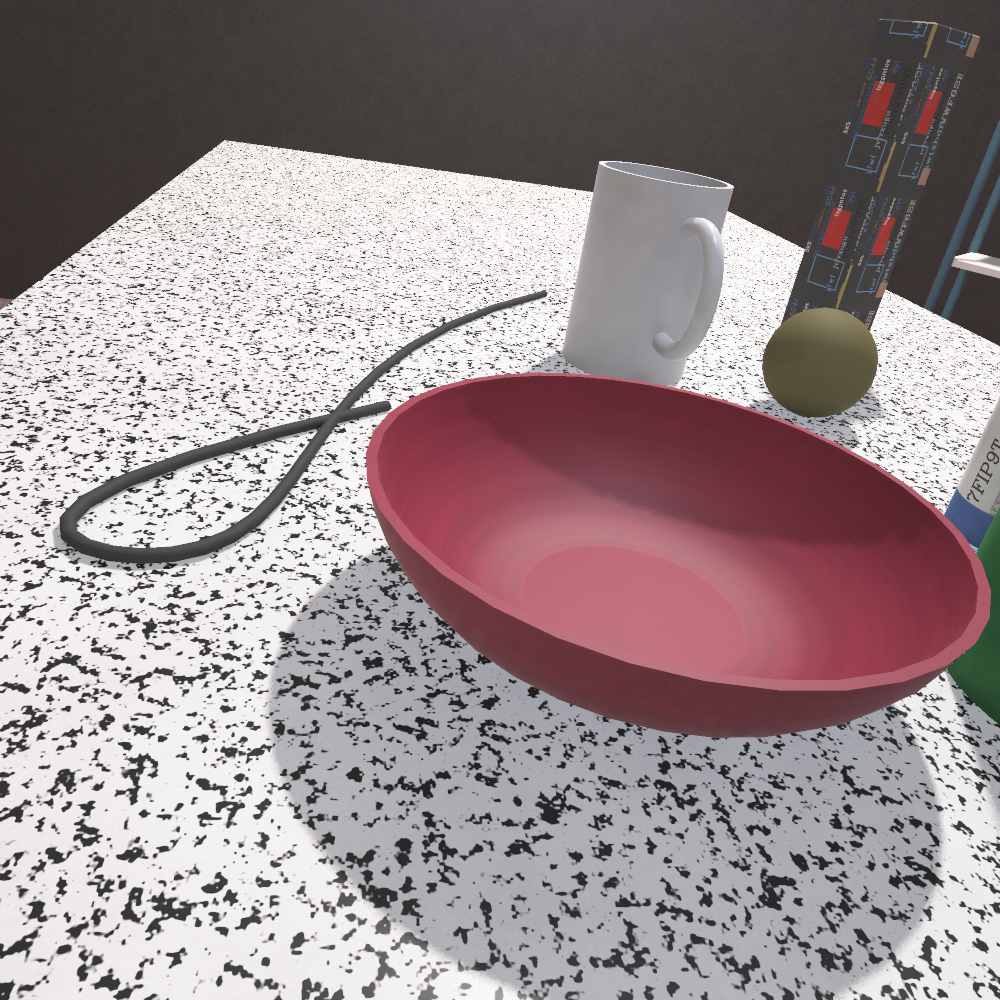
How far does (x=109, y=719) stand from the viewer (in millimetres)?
185

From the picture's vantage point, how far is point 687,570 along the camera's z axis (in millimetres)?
272

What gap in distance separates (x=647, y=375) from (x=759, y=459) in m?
0.159

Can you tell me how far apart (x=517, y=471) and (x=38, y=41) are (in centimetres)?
315.3

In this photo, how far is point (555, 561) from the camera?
0.265 metres

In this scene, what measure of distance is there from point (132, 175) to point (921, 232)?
293.1cm

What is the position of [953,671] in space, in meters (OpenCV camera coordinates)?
(0.138, 0.052, 0.248)

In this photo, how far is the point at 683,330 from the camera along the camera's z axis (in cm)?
43.5

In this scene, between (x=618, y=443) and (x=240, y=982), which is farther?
(x=618, y=443)

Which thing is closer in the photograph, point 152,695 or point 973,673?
point 152,695

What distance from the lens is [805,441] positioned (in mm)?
281

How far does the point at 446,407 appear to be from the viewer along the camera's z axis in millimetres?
267

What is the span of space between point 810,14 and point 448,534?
318.5 centimetres

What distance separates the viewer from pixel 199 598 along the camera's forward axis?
0.227 m

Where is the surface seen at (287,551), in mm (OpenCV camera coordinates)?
(-66, 16, 254)

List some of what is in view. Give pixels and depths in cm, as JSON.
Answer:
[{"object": "box", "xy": [881, 165], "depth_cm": 47.2}]

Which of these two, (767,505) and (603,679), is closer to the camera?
(603,679)

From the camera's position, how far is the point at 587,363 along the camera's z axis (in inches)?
17.50
